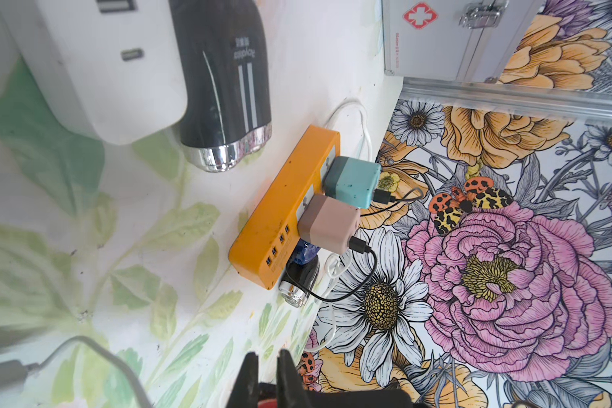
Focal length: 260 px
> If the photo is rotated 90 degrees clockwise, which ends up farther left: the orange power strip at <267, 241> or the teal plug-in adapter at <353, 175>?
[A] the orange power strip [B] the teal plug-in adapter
[A]
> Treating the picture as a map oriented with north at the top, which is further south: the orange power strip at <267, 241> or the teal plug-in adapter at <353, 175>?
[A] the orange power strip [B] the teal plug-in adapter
[A]
